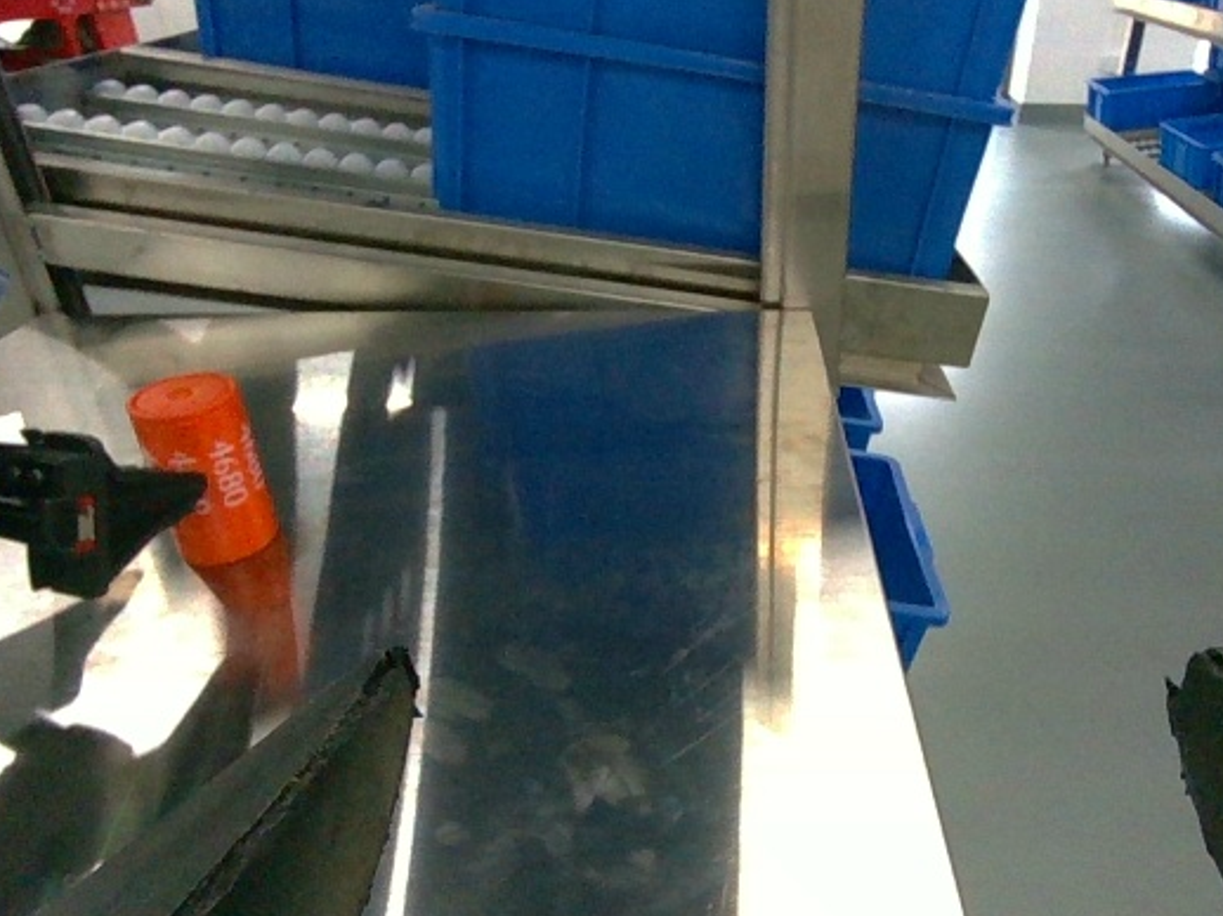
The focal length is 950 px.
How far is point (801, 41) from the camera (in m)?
0.652
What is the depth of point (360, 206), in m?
0.774
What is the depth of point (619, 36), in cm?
74.4
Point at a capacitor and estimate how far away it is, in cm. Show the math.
Location: (227, 511)
Endpoints: (176, 377), (238, 563)
Span in pixels = √((238 − 176)² + (563 − 377)²) = 196 px
True span ≈ 9.4 cm
Distance from the camera = focal length × true span ÷ span in pixels = 950 × 9.4 ÷ 196 = 45.6 cm
